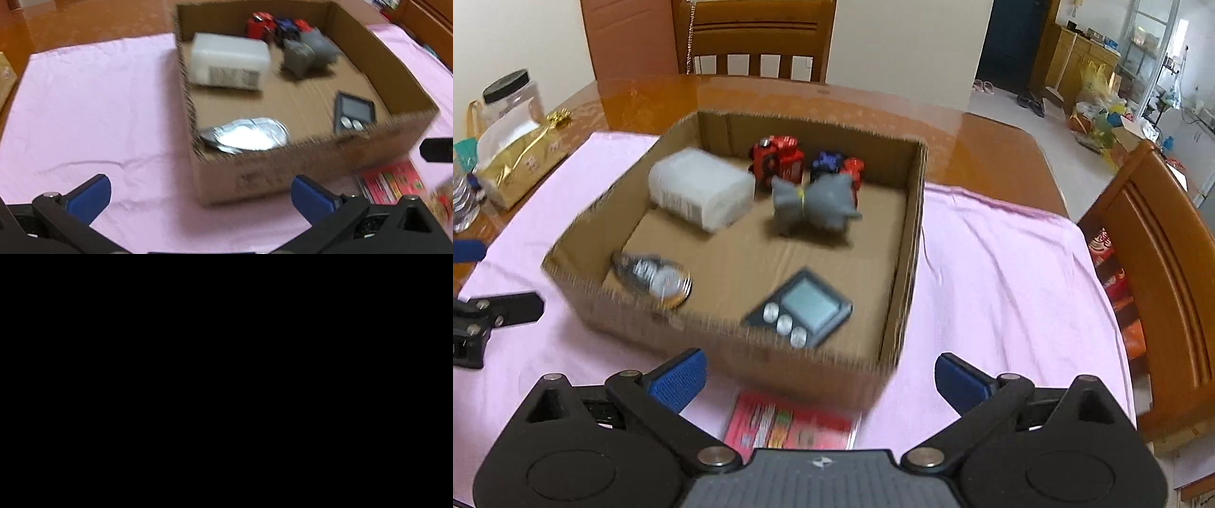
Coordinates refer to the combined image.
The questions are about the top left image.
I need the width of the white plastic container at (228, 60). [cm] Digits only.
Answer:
8.2
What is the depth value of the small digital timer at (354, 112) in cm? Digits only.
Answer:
27.1
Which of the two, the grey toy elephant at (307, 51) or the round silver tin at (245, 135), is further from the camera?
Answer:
grey toy elephant
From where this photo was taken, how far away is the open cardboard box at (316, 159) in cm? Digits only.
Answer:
20.1
